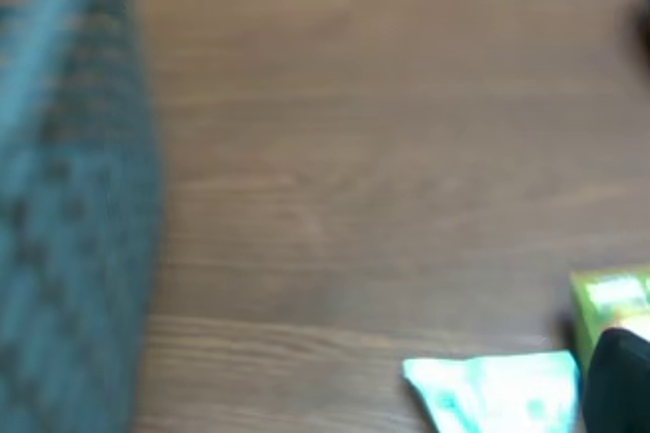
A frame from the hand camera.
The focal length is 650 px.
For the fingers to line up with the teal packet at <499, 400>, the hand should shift 13.7 centimetres right.
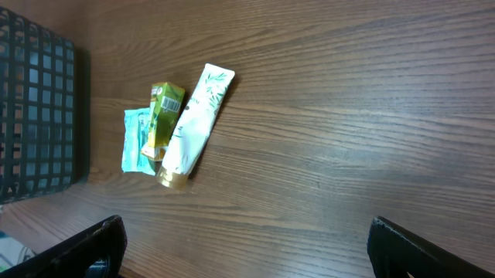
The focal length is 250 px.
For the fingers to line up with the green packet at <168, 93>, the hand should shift 13.0 centimetres left.
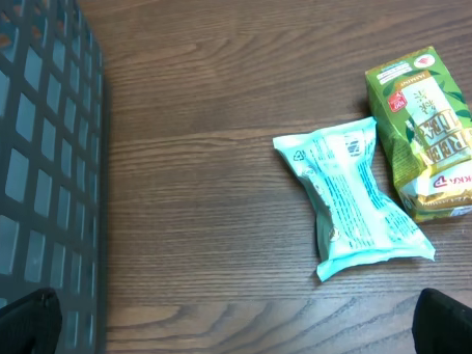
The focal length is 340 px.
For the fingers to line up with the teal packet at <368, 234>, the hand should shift 9.8 centimetres right.
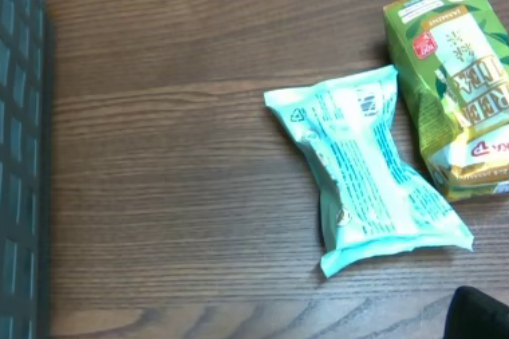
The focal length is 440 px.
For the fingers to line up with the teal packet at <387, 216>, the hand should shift 9.8 centimetres right.
